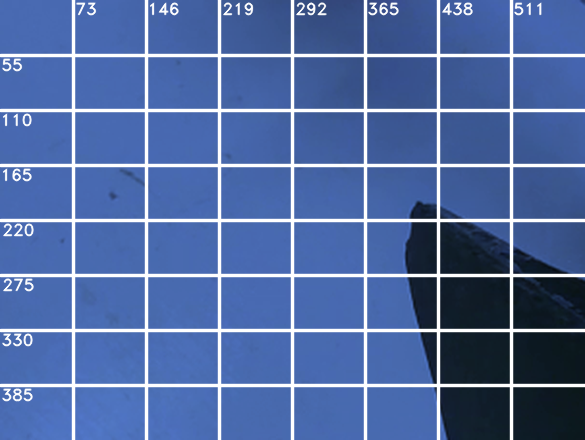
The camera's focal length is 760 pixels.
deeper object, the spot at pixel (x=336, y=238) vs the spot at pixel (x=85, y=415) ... the spot at pixel (x=336, y=238)
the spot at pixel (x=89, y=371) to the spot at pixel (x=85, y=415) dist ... 2 cm
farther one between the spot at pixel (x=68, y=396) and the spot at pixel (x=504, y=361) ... the spot at pixel (x=68, y=396)
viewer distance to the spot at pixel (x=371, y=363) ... 37 cm
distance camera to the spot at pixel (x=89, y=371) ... 30 cm
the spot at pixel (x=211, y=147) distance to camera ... 39 cm
